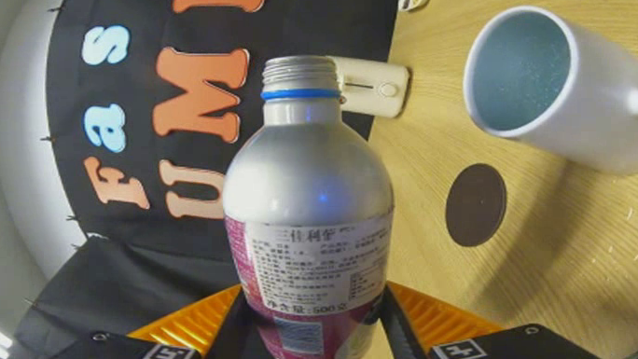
Is the spot at x=540, y=204 set back farther from the camera than the bottle at x=308, y=206?
Answer: Yes.
How far from the camera would you say the spot at x=210, y=323 is?
Answer: The depth of the spot at x=210, y=323 is 0.098 m.
Which is nearer to us in this shot, the spot at x=276, y=204 or the spot at x=221, y=306?
Answer: Depth-wise, of the spot at x=276, y=204 and the spot at x=221, y=306, the nearer is the spot at x=276, y=204.
Tell me how far into the scene the spot at x=345, y=308 sits, measured from the camera.
Answer: In this image, the depth of the spot at x=345, y=308 is roughly 0.104 m.
Could you estimate how far the spot at x=367, y=226 is from the camera?
Answer: The camera sees the spot at x=367, y=226 at a depth of 0.097 m.
What's the camera's distance to the spot at x=260, y=280?
Answer: Seen from the camera, the spot at x=260, y=280 lies at a depth of 0.102 m.
